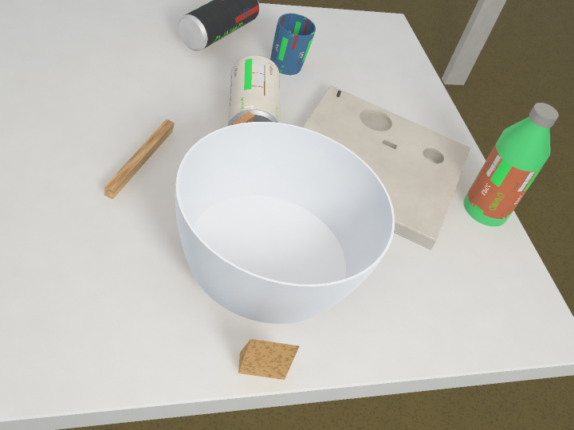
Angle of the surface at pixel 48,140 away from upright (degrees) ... 90
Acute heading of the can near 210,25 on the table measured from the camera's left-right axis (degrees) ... 55
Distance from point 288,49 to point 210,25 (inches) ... 4
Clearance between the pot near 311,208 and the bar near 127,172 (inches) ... 3
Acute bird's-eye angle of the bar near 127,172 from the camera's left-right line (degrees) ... 68
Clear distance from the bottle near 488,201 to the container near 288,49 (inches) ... 12
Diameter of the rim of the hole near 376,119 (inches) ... 2
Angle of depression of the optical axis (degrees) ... 45
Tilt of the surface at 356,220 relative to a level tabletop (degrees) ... 74
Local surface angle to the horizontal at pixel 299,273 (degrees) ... 0
